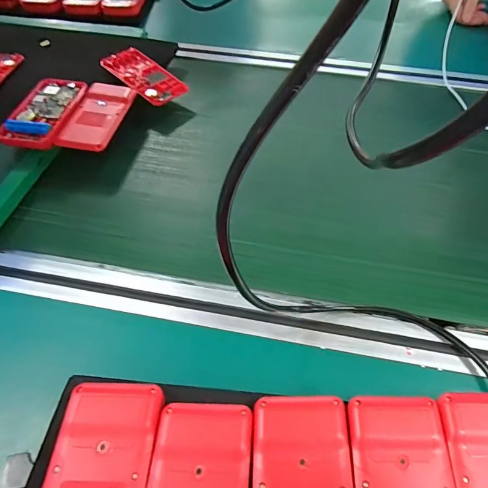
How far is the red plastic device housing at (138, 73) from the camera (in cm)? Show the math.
Endpoints: (112, 54), (174, 99)
True size ~ 10.8 cm
Size in the image = sqrt((174 - 112)**2 + (99 - 54)**2) = 77 px
Focal length ~ 370 px
Depth = focal length * true size / size in the image = 370 * 10.8 / 77 = 51.9 cm
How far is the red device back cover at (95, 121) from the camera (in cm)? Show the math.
Endpoints: (115, 85), (76, 149)
True size ~ 9.4 cm
Size in the image = sqrt((115 - 76)**2 + (149 - 85)**2) = 75 px
Depth = focal length * true size / size in the image = 370 * 9.4 / 75 = 46.4 cm
